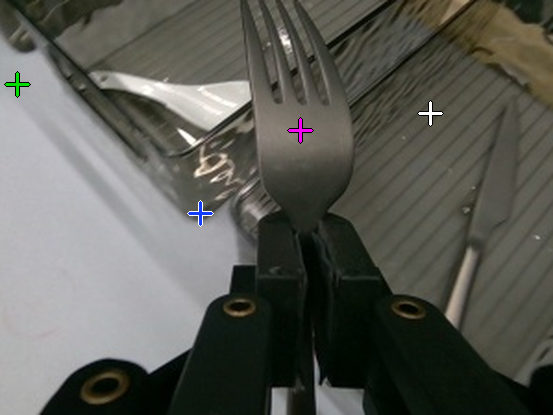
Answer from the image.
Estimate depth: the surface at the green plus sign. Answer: 0.280 m
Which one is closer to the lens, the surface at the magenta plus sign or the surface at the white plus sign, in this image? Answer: the surface at the magenta plus sign
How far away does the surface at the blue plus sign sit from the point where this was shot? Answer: 0.236 m
